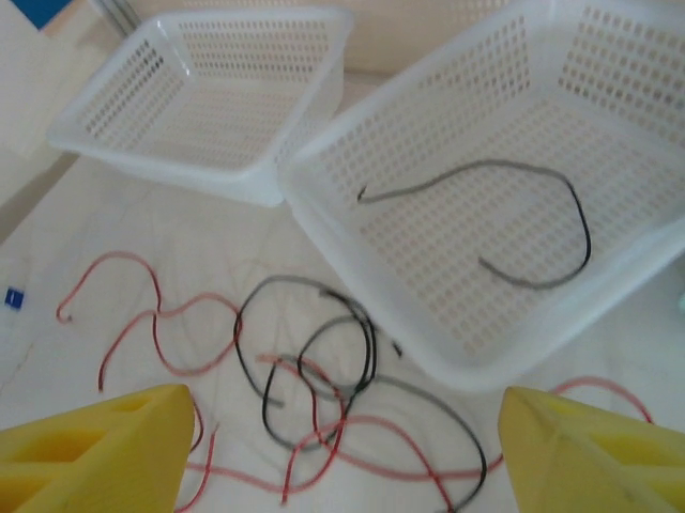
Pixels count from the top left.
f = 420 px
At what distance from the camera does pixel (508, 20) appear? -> Approx. 0.407 m.
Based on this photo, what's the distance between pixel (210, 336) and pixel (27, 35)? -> Approx. 0.570 m.
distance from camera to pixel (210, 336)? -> Approx. 0.432 m.
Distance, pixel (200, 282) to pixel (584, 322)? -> Approx. 0.375 m.
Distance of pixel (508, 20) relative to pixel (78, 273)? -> Approx. 0.573 m.
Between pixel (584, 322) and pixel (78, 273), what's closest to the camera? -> Pixel (584, 322).
